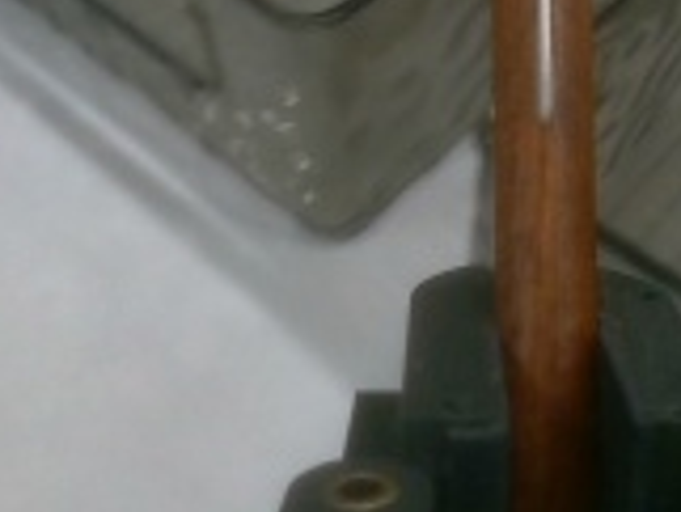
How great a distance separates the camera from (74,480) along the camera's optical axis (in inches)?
8.12

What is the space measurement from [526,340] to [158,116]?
191mm

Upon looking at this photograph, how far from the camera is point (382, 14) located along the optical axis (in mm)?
179

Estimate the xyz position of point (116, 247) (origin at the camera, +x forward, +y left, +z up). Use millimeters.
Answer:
(238, 55, 2)

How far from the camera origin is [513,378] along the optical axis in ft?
0.28

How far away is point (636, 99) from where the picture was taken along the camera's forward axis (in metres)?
0.22

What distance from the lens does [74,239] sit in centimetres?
24.0

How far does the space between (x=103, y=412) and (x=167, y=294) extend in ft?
0.11

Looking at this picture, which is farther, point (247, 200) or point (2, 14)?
point (2, 14)

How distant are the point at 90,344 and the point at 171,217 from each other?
0.127 ft

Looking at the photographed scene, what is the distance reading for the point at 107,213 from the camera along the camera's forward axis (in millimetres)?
244

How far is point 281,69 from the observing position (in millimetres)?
185

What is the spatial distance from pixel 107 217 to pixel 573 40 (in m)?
0.18

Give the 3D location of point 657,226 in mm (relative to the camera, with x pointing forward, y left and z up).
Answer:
(229, -82, 8)

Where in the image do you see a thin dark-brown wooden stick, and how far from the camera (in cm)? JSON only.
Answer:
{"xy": [543, 90], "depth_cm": 8.7}

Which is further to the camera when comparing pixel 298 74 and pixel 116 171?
pixel 116 171

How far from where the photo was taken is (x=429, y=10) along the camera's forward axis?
19.2 centimetres

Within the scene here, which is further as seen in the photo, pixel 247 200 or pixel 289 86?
pixel 247 200
